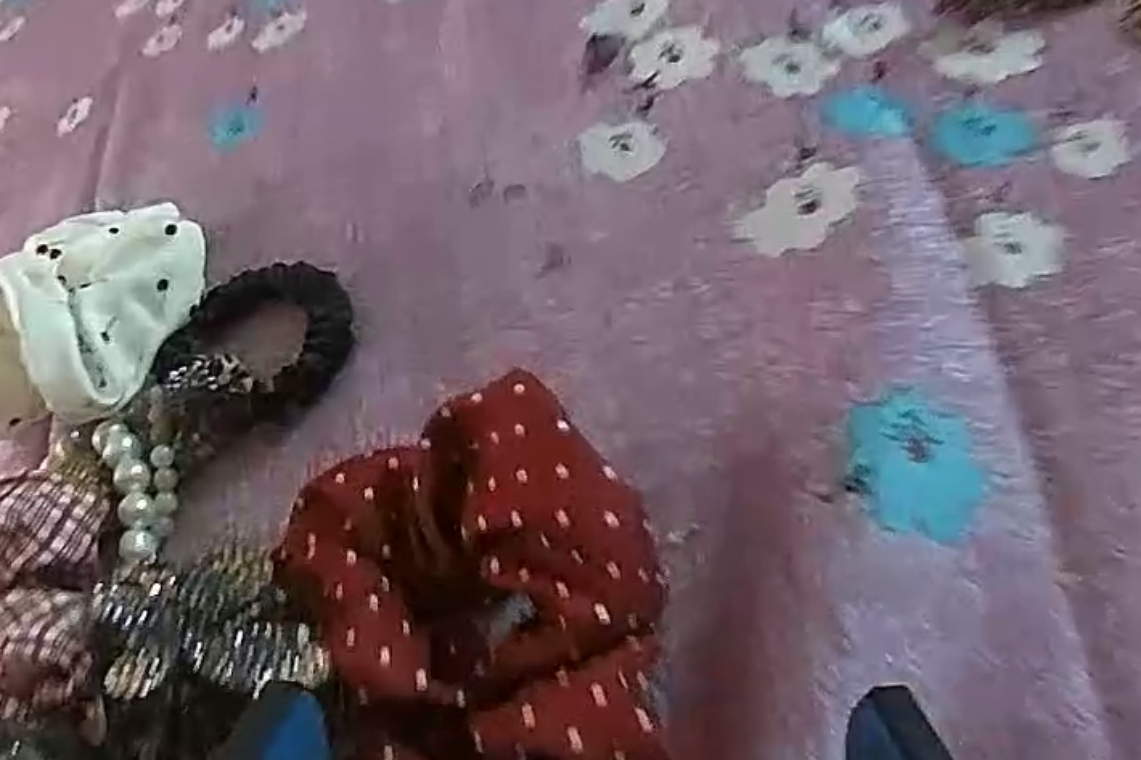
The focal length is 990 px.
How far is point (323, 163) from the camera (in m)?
0.271
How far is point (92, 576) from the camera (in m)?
0.208
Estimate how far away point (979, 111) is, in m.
0.197
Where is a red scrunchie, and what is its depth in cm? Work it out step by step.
Position in the image: (479, 576)
Edges: (344, 690), (657, 623)
Size in the image = √((657 − 344)² + (690 − 623)²) = 320 px
Real size ≈ 5.3 cm
Distance from the camera = focal length × real size / size in the image = 990 × 5.3 / 320 = 16.4 cm
